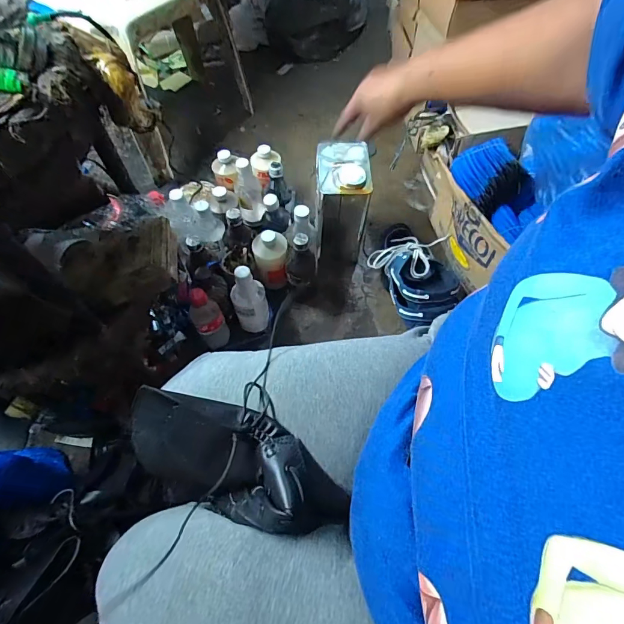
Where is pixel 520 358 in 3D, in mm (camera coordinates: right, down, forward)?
(85, 19, 159)

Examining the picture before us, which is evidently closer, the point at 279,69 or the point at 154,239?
the point at 154,239

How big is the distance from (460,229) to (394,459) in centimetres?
67.8

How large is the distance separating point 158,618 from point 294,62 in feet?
5.06

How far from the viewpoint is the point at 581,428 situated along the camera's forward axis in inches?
5.34

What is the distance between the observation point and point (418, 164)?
107.7 centimetres

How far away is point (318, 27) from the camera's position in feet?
4.34

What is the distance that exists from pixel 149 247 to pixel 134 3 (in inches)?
28.19

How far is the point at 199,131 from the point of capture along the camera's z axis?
1226mm

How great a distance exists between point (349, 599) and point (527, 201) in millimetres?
789

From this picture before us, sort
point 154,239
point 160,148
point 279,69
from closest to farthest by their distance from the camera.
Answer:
point 154,239 → point 160,148 → point 279,69

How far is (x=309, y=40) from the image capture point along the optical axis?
1353mm

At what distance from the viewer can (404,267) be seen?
820 millimetres

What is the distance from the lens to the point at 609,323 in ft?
0.45

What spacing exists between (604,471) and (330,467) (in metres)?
0.23

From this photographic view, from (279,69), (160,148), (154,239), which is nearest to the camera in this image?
(154,239)

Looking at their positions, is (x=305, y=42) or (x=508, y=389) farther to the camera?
(x=305, y=42)

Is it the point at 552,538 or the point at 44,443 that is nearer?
the point at 552,538

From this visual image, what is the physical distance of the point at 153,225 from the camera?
559 millimetres

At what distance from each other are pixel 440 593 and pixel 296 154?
1150 millimetres

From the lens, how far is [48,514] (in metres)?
0.52

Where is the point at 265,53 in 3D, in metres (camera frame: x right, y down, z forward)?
(-0.163, -0.905, 1.359)

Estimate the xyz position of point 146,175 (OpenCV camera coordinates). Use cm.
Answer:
(-45.8, -37.9, 107.7)
